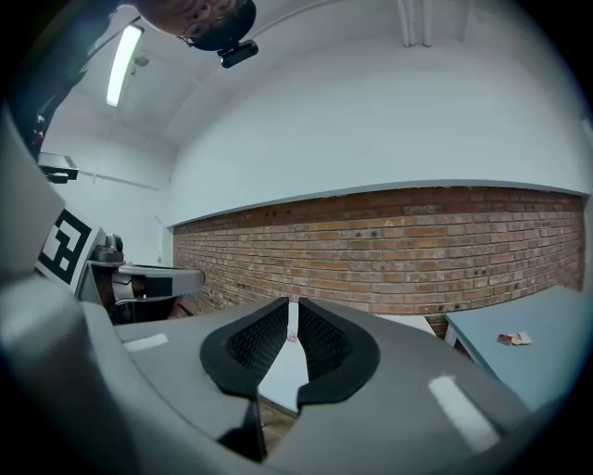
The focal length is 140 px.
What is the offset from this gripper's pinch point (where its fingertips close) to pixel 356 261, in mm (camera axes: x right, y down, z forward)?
(324, 96, 603)

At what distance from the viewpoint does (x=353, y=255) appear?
71.8 cm

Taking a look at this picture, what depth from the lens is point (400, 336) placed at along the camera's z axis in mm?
52

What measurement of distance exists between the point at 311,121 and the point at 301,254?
0.830m

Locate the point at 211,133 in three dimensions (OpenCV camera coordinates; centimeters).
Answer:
(-104.0, -121.9, 133.2)

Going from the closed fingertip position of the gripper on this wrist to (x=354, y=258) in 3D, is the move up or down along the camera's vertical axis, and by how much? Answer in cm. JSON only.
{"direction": "down", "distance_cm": 8.2}

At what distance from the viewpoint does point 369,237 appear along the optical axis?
2.253 ft

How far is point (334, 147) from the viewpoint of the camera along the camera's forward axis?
657 millimetres

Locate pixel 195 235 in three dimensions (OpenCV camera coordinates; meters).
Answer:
(-1.262, 0.024, 1.526)

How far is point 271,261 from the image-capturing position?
0.959 meters

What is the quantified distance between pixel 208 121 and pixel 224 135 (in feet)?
2.722

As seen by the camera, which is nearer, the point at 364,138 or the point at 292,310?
the point at 364,138

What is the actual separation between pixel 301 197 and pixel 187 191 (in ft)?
5.220

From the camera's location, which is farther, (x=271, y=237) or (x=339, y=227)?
(x=271, y=237)

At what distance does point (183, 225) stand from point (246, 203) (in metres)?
1.582

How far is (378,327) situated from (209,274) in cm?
164.1

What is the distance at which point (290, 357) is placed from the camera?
0.432m

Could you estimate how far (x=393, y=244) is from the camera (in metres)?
0.628

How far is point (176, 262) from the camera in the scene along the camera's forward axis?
1.852 m

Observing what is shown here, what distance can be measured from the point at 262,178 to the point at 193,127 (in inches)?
86.02

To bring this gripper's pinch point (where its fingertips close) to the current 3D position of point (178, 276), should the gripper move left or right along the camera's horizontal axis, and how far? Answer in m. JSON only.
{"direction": "left", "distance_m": 0.125}

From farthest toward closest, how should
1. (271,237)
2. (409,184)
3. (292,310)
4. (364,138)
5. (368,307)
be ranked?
1. (271,237)
2. (292,310)
3. (368,307)
4. (364,138)
5. (409,184)

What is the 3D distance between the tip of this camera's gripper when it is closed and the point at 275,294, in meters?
0.914

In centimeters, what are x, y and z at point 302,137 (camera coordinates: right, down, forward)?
(3.2, -57.6, 74.8)

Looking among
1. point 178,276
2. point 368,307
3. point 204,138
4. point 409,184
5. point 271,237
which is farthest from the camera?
point 204,138

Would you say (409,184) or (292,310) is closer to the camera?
(409,184)

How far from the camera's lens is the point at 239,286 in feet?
3.594
